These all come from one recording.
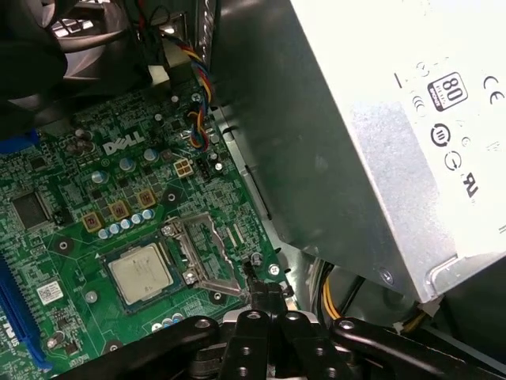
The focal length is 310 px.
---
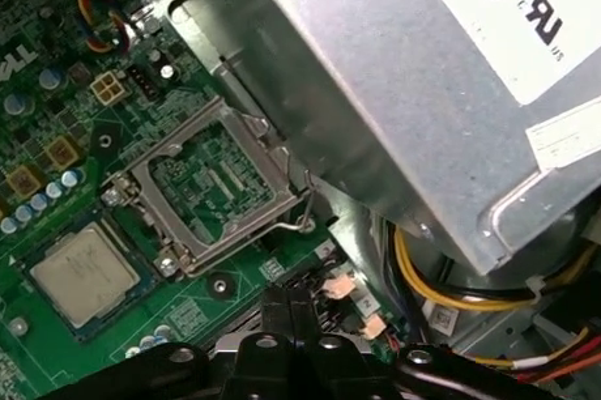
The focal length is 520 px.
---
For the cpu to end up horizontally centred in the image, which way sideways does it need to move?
right
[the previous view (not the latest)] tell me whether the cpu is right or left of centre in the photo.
left
